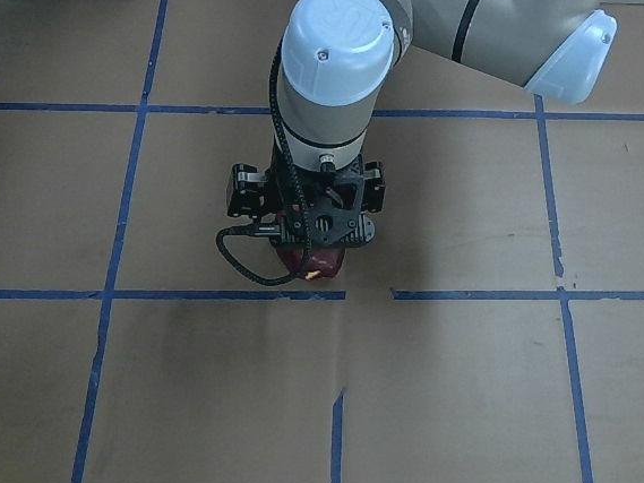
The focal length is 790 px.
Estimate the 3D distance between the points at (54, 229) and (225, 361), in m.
0.250
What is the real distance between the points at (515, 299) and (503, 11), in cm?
37.1
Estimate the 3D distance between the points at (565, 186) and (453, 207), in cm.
14.0
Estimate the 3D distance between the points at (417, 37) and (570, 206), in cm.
37.8
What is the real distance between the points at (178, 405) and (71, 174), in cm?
30.4
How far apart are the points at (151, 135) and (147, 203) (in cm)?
9.1
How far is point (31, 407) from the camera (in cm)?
77.6
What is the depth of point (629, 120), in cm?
98.5
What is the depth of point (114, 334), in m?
0.818
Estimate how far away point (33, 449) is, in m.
0.761
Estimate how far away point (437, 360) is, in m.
0.820
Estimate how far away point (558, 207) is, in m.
0.916
